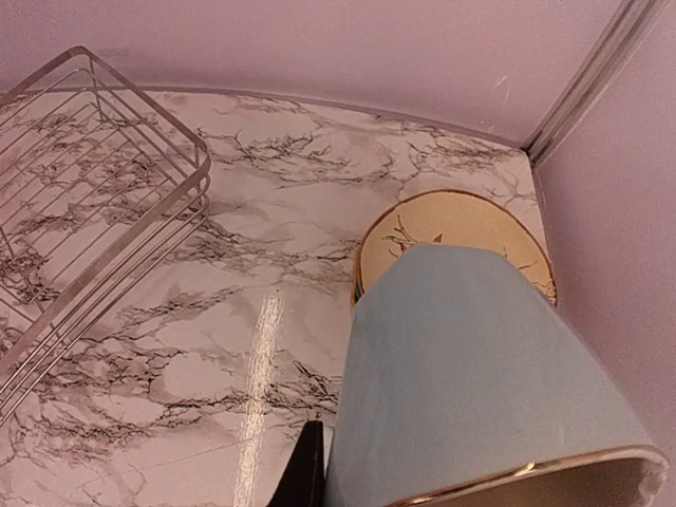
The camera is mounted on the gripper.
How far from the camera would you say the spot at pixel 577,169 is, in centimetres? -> Approx. 41.6 centimetres.
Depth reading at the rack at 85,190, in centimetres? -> Approx. 36.9 centimetres.
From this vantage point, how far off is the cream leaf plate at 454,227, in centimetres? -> Approx. 35.3 centimetres.
